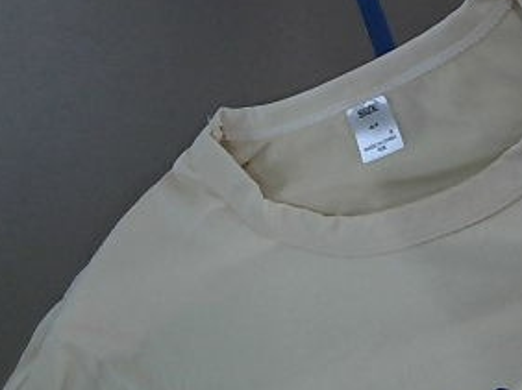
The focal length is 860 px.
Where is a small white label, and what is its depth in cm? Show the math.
Location: (374, 124)
Edge pixels: (363, 102), (384, 155)
Span in pixels = sqrt((384 - 363)^2 + (155 - 102)^2) = 57 px
Actual span: about 2.6 cm
Depth = focal length * actual span / span in pixels = 860 * 2.6 / 57 = 39.2 cm
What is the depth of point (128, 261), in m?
0.418
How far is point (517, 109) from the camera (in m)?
0.350
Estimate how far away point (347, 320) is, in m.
0.378
